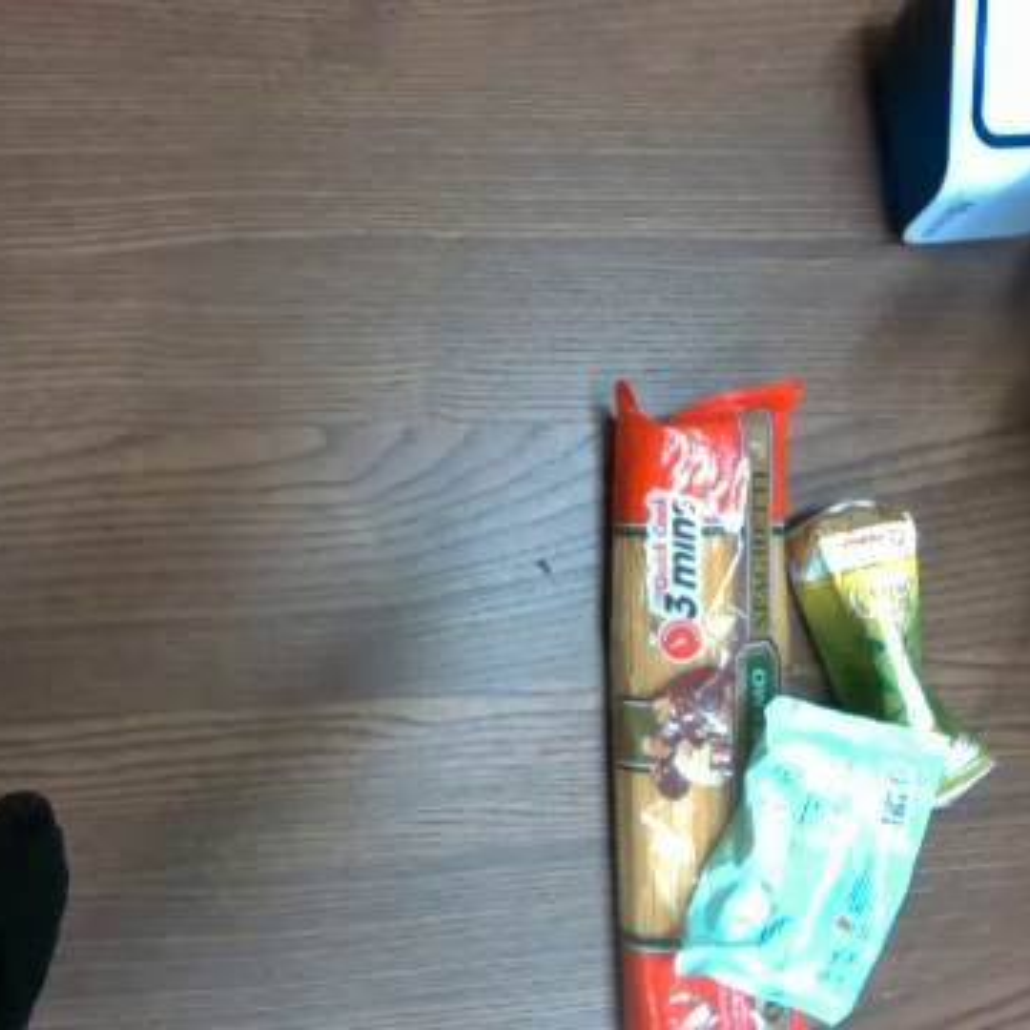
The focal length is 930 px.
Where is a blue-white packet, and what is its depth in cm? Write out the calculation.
Pixel: (808, 874)
Edge pixels: (727, 829), (906, 888)
Size in the image = sqrt((906 - 727)**2 + (888 - 829)**2) = 188 px
Real size ~ 7.6 cm
Depth = focal length * real size / size in the image = 930 * 7.6 / 188 = 37.6 cm
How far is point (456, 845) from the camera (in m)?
0.419
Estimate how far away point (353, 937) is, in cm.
40.9
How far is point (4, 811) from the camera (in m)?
0.085
